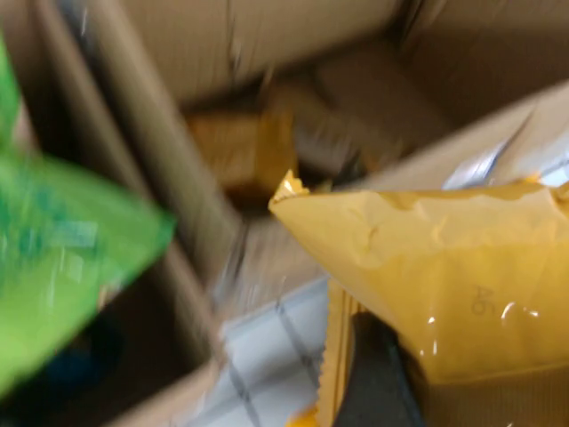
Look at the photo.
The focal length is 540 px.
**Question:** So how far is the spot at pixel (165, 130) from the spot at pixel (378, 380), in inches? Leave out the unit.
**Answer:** 6.3

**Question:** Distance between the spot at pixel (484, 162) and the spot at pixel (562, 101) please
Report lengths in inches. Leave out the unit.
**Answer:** 1.9

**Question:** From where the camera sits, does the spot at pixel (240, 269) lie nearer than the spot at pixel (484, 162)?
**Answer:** yes

